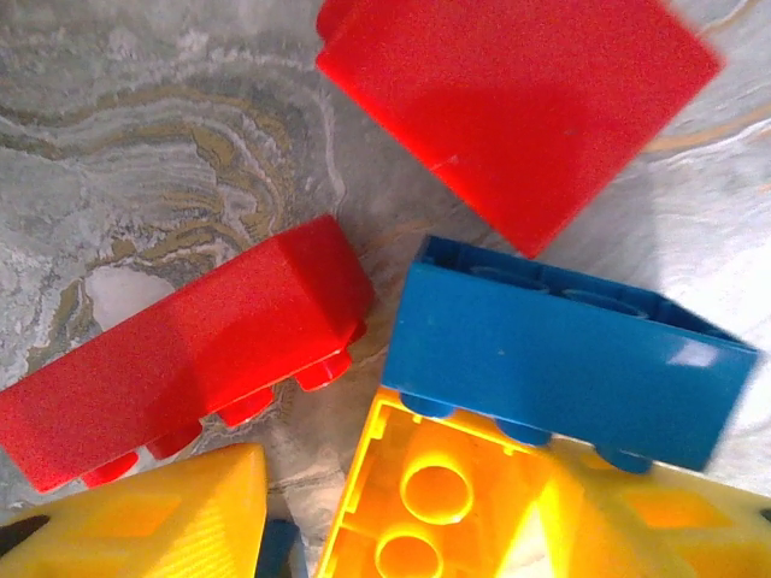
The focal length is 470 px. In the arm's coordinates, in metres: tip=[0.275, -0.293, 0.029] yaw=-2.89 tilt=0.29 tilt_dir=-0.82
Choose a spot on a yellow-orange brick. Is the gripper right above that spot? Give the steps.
Yellow-orange brick: at (446, 506)
Where the gripper would land: (398, 467)
Gap right in the image ≈ 0.010 m
Gap up in the image ≈ -0.002 m
Image right, in the arm's axes = (cos(yaw), sin(yaw)) = (cos(-2.89), sin(-2.89)) = (-0.969, -0.249)
Image up, in the arm's axes = (-sin(yaw), cos(yaw)) = (0.249, -0.969)
Move = gap right × image right + gap up × image up = 0.010 × (-0.969, -0.249) + (-0.002) × (0.249, -0.969) = (-0.010, -0.001) m
Target = tip + move = (0.275, -0.293) + (-0.010, -0.001) = (0.265, -0.294) m
Distance to move = √((-0.010)² + (-0.001)²) = 0.010 m
Lined up (within 0.02 m)? 0.010 < 0.02, so yes
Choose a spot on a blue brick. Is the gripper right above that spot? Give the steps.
Blue brick: at (554, 355)
Where the gripper would land: (398, 467)
Gap right in the image ≈ 0.025 m
Gap up in the image ≈ 0.032 m
Image right, in the arm's axes = (cos(yaw), sin(yaw)) = (cos(-2.89), sin(-2.89)) = (-0.969, -0.249)
Image up, in the arm's axes = (-sin(yaw), cos(yaw)) = (0.249, -0.969)
Move = gap right × image right + gap up × image up = 0.025 × (-0.969, -0.249) + 0.032 × (0.249, -0.969) = (-0.016, -0.037) m
Target = tip + move = (0.275, -0.293) + (-0.016, -0.037) = (0.259, -0.330) m
Distance to move = √((-0.016)² + (-0.037)²) = 0.040 m
Lined up (within 0.02 m)? 0.040 ≥ 0.02, so no
